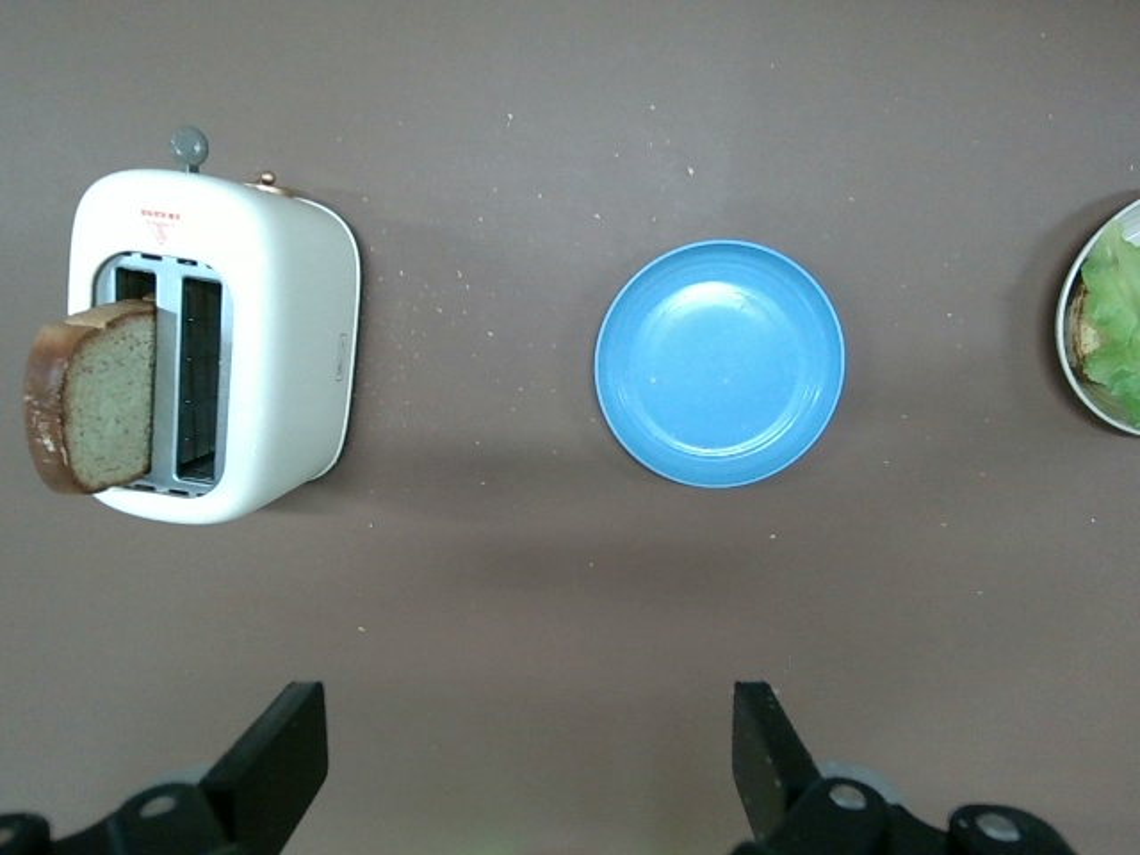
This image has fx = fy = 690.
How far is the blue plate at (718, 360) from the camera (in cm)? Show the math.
True size ≈ 19.7 cm
Opposite edges: (595, 364), (843, 364)
Apparent size = 843 - 595 = 248 px
Depth = focal length · true size / apparent size = 690 · 19.7 / 248 = 54.8 cm
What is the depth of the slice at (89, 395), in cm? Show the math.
True size ≈ 10.2 cm
Opposite edges: (89, 310), (89, 492)
Apparent size = 492 - 310 = 182 px
Depth = focal length · true size / apparent size = 690 · 10.2 / 182 = 38.7 cm
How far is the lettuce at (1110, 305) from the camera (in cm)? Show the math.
True size ≈ 12.8 cm
Opposite edges: (1110, 223), (1110, 392)
Apparent size = 392 - 223 = 169 px
Depth = focal length · true size / apparent size = 690 · 12.8 / 169 = 52.3 cm
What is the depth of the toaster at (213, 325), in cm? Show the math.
True size ≈ 21.5 cm
Opposite edges: (213, 177), (213, 522)
Apparent size = 522 - 177 = 345 px
Depth = focal length · true size / apparent size = 690 · 21.5 / 345 = 43.0 cm
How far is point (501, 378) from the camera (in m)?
0.584
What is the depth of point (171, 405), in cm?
43.5
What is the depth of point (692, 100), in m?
0.537
